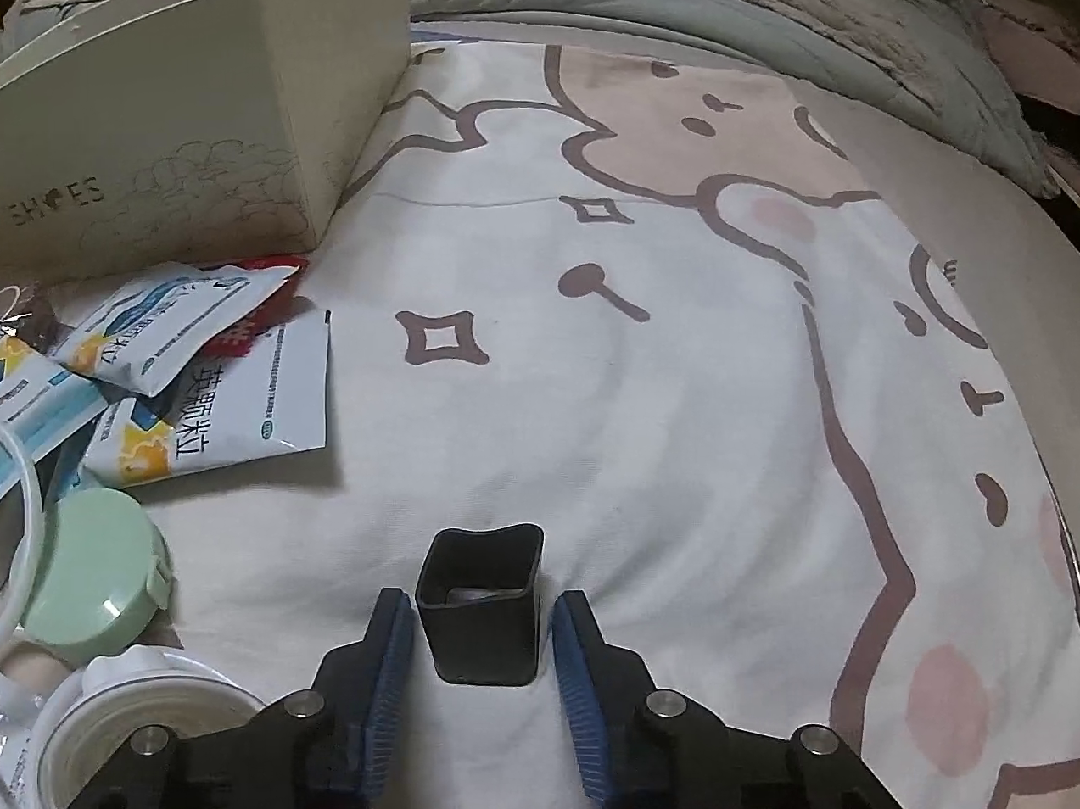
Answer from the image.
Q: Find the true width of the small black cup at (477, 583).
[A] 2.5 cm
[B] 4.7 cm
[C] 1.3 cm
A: A
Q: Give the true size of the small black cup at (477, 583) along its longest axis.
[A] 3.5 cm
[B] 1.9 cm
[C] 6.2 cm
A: A
